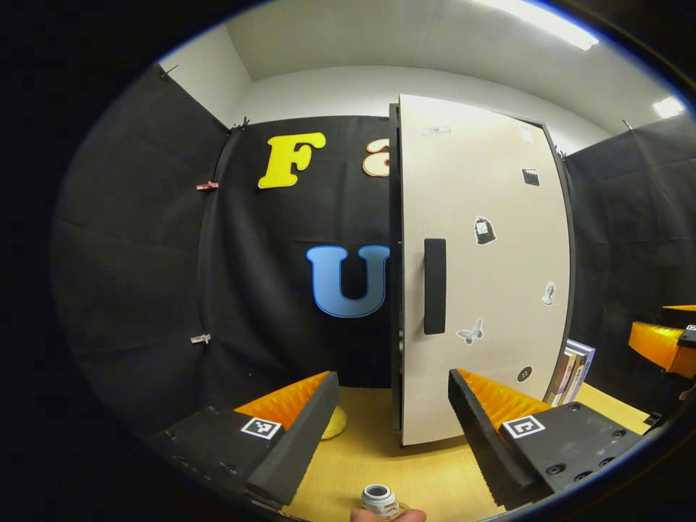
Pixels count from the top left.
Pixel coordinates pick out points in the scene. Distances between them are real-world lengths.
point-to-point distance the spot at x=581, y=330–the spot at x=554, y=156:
106.3cm
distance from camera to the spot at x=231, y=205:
89.9cm
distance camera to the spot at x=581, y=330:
66.7cm
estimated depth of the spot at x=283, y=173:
90.2cm
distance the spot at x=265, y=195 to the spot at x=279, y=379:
88.8cm
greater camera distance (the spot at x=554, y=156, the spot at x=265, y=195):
the spot at x=265, y=195
